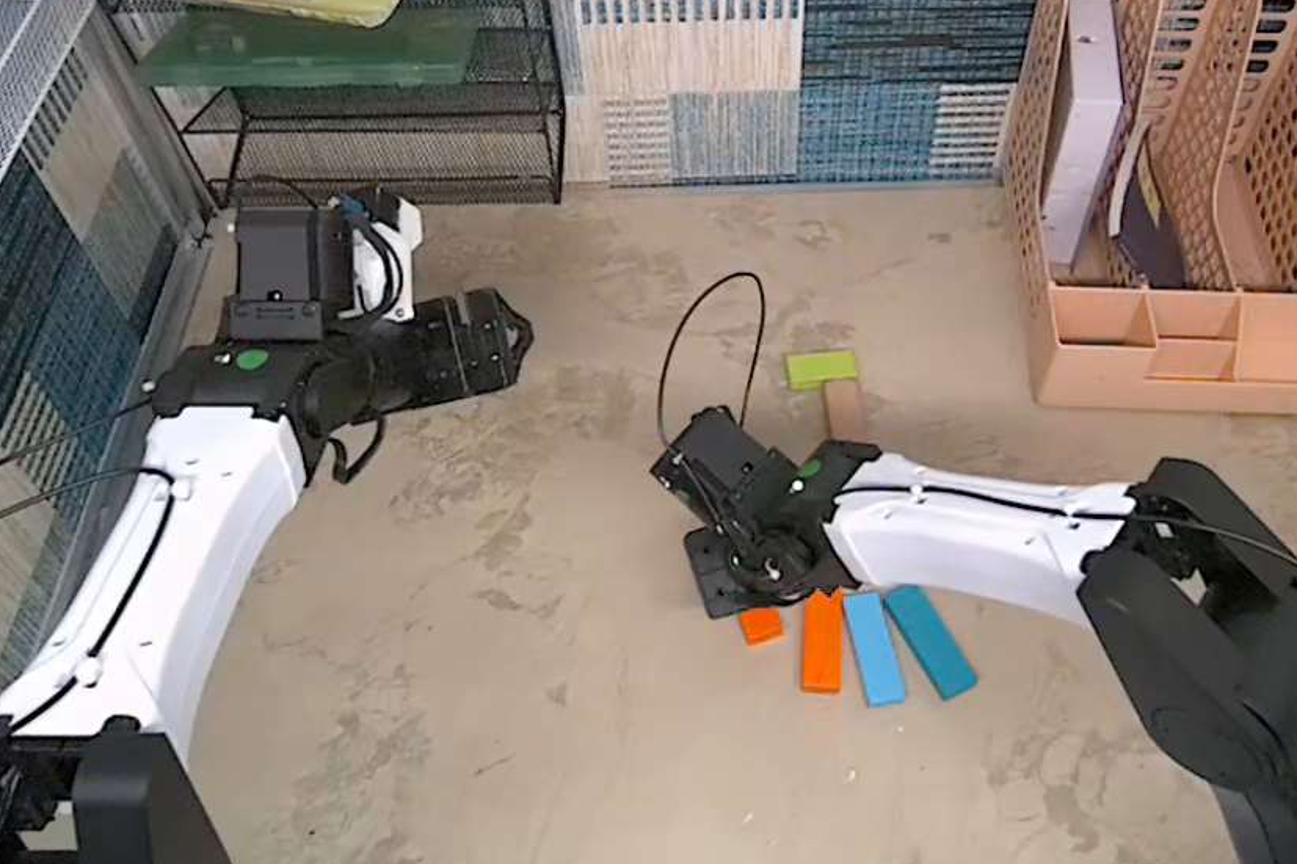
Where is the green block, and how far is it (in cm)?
(808, 370), 108.8 cm
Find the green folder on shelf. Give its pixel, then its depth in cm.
(201, 46), 101.2 cm
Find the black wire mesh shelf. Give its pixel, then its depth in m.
(472, 140), 1.214 m
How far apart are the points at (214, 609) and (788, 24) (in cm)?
77.7
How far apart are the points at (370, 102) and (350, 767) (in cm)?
62.4
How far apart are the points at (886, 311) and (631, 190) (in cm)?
31.6
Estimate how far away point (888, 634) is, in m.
0.917
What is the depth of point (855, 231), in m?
1.217
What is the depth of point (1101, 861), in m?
0.828
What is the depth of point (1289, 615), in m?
0.549
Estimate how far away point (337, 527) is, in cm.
98.8
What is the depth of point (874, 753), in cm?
87.5
